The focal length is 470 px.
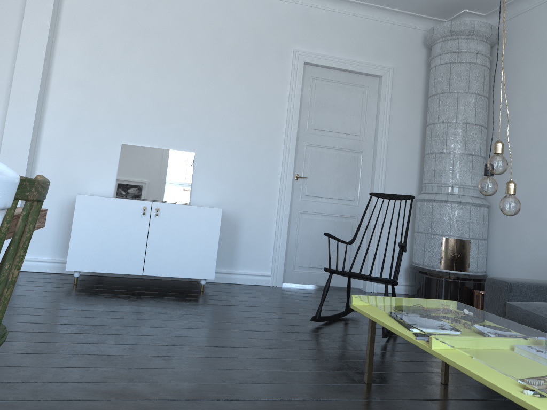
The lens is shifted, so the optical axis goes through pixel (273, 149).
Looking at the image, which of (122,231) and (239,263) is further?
(239,263)

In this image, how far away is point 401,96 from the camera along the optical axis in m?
5.30

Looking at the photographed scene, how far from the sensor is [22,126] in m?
4.11

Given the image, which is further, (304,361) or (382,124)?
(382,124)

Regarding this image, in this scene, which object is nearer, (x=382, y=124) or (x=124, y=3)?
(x=124, y=3)

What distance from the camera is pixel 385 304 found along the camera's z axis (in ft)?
24.8

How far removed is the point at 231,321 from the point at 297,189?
2.00 meters

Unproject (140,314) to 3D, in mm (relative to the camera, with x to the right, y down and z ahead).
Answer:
(-882, 1098, 3114)

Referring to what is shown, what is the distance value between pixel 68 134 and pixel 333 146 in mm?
2661

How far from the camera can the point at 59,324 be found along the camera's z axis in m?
2.71

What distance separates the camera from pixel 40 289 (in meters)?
3.55

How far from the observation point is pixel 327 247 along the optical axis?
4981 mm

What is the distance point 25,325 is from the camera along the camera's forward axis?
8.62ft

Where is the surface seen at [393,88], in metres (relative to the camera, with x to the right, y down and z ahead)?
(1.35, -0.68, 5.29)

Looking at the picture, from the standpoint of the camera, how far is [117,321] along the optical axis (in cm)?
290

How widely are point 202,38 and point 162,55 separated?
0.45m

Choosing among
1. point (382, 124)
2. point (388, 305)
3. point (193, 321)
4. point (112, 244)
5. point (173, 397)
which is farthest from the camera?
point (388, 305)

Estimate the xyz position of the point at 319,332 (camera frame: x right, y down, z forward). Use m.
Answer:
(0.30, 1.22, 3.12)

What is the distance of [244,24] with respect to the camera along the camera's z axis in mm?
4913

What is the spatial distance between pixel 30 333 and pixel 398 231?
12.3 feet

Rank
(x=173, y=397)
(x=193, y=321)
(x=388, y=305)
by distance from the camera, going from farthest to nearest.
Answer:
(x=388, y=305) → (x=193, y=321) → (x=173, y=397)

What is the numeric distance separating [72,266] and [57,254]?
1.96 ft

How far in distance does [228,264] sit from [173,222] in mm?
918
